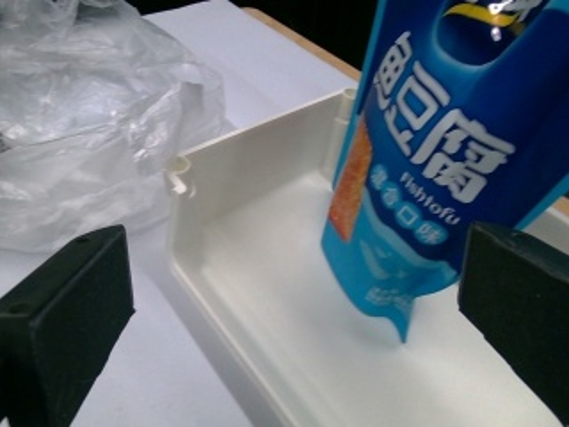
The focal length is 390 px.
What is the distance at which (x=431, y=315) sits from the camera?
0.29 meters

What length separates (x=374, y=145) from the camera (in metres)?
0.24

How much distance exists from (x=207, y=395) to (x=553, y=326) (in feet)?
0.69

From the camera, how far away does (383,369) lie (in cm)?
26.4

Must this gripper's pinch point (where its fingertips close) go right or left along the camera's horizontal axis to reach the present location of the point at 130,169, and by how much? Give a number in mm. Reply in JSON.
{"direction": "left", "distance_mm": 95}

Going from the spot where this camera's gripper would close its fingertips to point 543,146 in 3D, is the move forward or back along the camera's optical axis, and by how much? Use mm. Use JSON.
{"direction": "forward", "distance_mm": 47}

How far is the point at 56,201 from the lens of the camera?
245mm

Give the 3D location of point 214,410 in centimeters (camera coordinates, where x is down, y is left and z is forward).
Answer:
(12.0, 4.3, 23.2)

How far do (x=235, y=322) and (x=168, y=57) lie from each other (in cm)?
24.1

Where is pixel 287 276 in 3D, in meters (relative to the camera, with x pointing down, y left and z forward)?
(0.049, -0.002, 0.300)

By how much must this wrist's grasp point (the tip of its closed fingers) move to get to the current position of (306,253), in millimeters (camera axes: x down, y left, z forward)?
(26, -15, 205)

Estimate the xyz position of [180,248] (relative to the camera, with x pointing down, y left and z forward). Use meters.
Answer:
(0.025, 0.074, 0.271)

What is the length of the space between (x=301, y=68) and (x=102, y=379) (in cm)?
43.7

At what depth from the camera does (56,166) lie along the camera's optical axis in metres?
0.23

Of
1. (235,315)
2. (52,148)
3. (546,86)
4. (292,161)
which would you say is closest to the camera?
(546,86)

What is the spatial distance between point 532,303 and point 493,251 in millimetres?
14

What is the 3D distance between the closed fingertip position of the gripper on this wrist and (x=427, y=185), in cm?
11.1

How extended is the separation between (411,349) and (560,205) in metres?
0.26

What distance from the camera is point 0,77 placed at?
401 mm

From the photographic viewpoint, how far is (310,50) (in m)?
0.59

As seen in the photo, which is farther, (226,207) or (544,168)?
(226,207)

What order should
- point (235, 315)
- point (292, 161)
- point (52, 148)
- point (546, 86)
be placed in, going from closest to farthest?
point (546, 86) < point (52, 148) < point (235, 315) < point (292, 161)

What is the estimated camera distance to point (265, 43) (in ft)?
1.83

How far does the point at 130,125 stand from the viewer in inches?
8.72

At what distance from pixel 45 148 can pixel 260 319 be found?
0.18 meters

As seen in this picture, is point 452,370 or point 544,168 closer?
point 544,168

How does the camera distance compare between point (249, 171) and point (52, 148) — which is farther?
point (249, 171)
